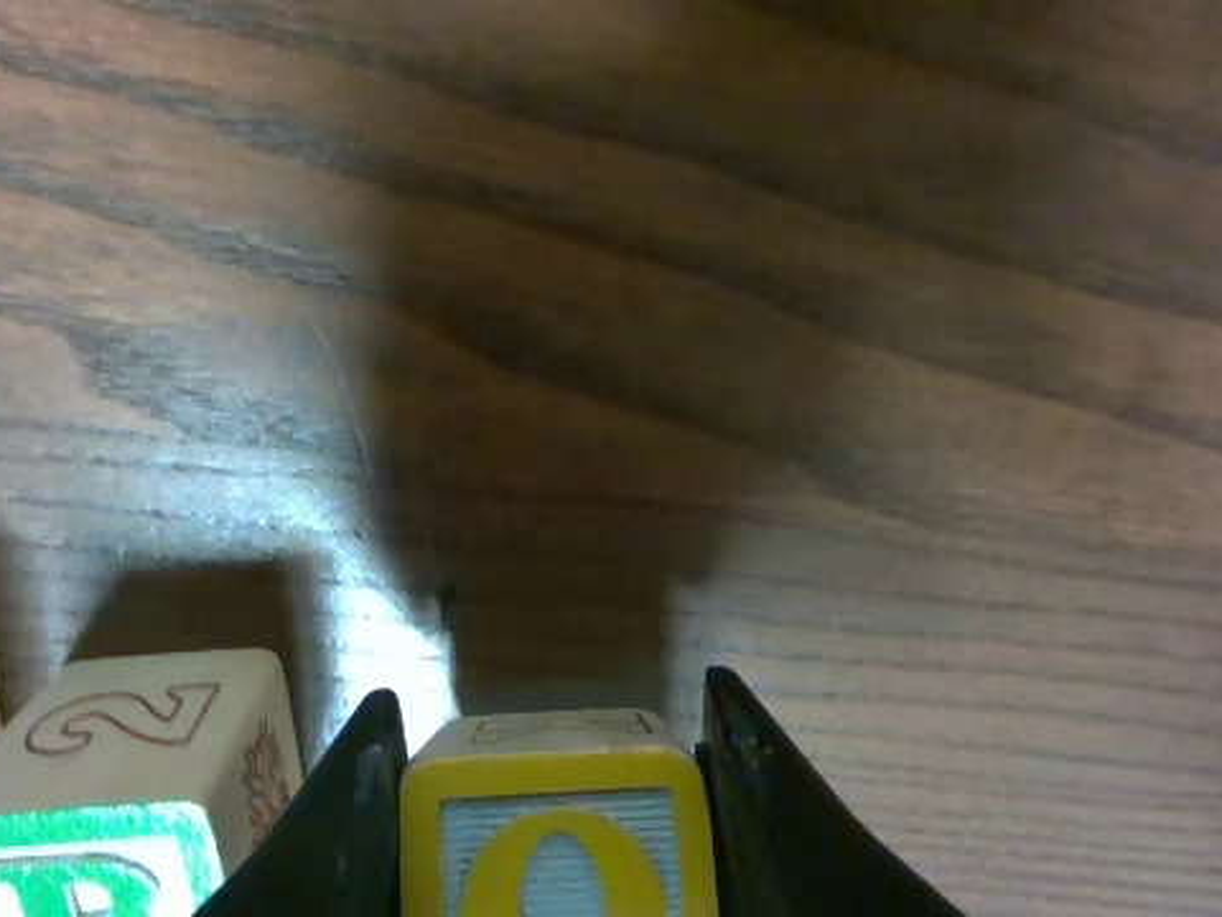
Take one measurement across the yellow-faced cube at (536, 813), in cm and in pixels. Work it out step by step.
True size ≈ 3.0 cm
Edge pixels: (403, 813), (706, 813)
Size in pixels = 706 − 403 = 303 px
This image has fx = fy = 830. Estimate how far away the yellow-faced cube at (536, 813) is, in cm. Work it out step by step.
Depth = focal length × true size ÷ size in pixels = 830 × 3.0 ÷ 303 = 8.2 cm
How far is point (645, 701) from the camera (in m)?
0.12
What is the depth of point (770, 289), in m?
0.10
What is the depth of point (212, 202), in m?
0.09
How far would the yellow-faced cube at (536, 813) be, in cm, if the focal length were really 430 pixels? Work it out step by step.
Depth = focal length × true size ÷ size in pixels = 430 × 3.0 ÷ 303 = 4.3 cm
